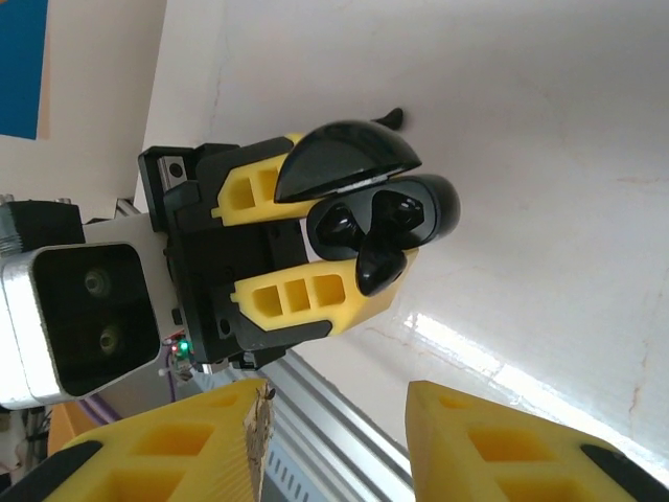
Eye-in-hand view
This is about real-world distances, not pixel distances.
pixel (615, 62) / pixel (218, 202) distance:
214 mm
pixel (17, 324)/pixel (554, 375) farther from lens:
Pixel (554, 375)
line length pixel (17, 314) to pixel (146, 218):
70 mm
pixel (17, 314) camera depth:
106 mm
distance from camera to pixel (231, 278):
173 mm
